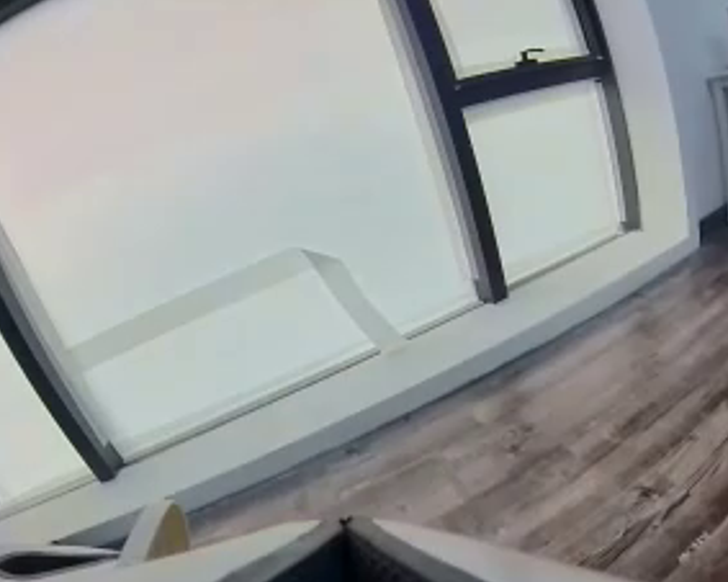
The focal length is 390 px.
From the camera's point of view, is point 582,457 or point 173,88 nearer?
point 582,457

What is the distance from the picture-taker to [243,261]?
130.1cm

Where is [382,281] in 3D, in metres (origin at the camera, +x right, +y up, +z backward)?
(0.069, 0.035, -1.468)

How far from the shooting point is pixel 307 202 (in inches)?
52.40

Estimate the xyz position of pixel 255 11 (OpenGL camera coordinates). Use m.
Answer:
(-0.354, 0.958, -1.154)

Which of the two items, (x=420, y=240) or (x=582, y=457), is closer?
(x=582, y=457)

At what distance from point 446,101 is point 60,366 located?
5.490 ft

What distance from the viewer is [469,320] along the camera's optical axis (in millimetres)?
1469

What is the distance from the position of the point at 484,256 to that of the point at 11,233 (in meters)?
1.712

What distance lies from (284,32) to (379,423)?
134.2cm

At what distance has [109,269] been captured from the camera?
3.829 ft

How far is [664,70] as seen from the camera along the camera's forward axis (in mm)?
1287

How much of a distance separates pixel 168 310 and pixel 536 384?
1.231 metres

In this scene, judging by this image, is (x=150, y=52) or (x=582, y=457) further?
(x=150, y=52)

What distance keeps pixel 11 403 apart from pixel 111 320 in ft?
1.745

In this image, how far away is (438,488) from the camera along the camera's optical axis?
86.0cm

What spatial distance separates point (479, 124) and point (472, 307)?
72.7cm

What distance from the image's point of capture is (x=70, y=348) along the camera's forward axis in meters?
1.163

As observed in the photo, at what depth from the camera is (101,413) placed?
1.232m

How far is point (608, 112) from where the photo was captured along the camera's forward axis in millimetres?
1609

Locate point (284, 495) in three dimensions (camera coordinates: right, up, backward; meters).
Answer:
(-0.225, -0.580, -0.994)
